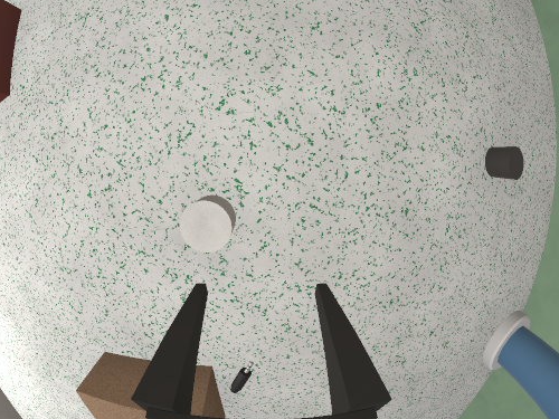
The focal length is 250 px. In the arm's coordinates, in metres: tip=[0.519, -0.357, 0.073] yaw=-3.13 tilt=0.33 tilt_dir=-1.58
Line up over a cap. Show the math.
Cap: at (208, 224)
Where the gripper would land: (261, 275)
Offset right in the picture ~ -0.029 m
Offset up in the picture ~ 0.043 m
Picture right, in the arm's axes = (cos(yaw), sin(yaw)) = (cos(-3.13), sin(-3.13)) = (-1.000, -0.012)
Picture up, in the arm's axes = (-sin(yaw), cos(yaw)) = (0.012, -1.000)
Move = offset right * picture right + offset up * picture up = -0.029 * (-1.000, -0.012) + 0.043 * (0.012, -1.000) = (0.030, -0.043) m
Goal = tip + move = (0.519, -0.357) + (0.030, -0.043) = (0.549, -0.400) m
Length of the move = sqrt(0.030**2 + (-0.043)**2) = 0.052 m
Lined up already (within 0.02 m)? 0.052 >= 0.02, so no
